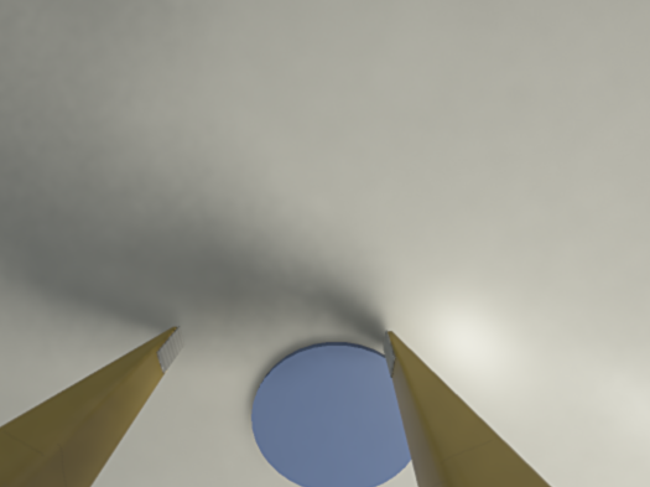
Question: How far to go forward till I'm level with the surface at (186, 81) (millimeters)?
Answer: about 31 mm

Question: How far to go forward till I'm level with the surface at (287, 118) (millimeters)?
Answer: about 27 mm

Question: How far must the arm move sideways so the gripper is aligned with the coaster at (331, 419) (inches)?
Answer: 1.0 in to the right

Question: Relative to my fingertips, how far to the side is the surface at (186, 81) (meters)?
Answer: 0.040 m to the left

